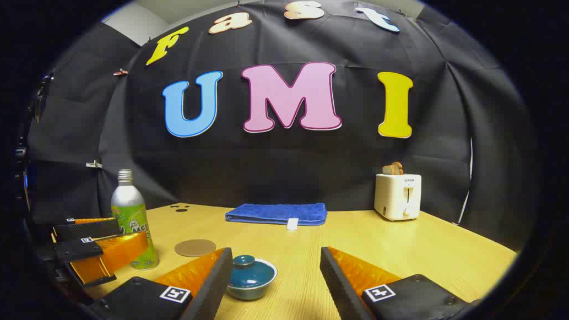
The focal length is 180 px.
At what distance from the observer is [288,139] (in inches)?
26.21

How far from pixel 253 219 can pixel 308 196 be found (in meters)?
0.248

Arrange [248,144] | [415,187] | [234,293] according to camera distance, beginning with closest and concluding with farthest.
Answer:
[234,293] < [415,187] < [248,144]

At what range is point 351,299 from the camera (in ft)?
0.190

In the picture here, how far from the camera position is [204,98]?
0.672 m

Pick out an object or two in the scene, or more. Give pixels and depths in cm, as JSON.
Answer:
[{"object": "lidded teal ceramic teacup", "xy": [250, 276], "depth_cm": 15.8}]

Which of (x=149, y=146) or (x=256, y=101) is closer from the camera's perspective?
(x=256, y=101)

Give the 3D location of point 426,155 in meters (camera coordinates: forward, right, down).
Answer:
(0.561, 0.588, -0.039)

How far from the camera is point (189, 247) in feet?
1.022

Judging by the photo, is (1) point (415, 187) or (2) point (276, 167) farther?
(2) point (276, 167)

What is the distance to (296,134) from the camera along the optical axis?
0.657m

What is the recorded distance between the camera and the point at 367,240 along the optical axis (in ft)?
1.152

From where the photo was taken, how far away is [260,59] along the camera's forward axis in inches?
24.67

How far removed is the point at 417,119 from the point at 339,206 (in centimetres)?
52.9

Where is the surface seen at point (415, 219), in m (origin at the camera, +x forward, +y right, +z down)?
(0.441, 0.443, 0.210)

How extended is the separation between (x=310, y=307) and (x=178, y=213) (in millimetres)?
667

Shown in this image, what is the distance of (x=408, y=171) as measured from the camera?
1.934ft

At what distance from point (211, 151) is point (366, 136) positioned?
631 millimetres
